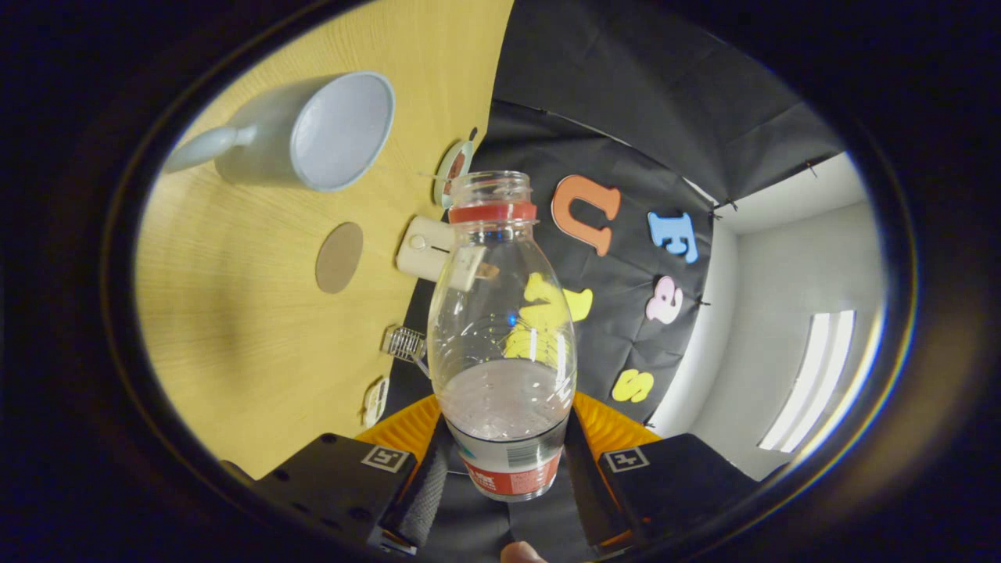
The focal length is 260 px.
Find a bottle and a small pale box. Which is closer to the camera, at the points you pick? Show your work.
Bottle: pixel (500, 336), depth ≈ 8.6 cm
Small pale box: pixel (423, 247), depth ≈ 46.0 cm
Compare the depths: 8.6 < 46.0
Closer: bottle
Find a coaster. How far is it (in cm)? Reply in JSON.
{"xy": [339, 258], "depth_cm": 27.4}
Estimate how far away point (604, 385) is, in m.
1.058
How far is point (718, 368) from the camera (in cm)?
160.0
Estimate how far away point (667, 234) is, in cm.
110.8
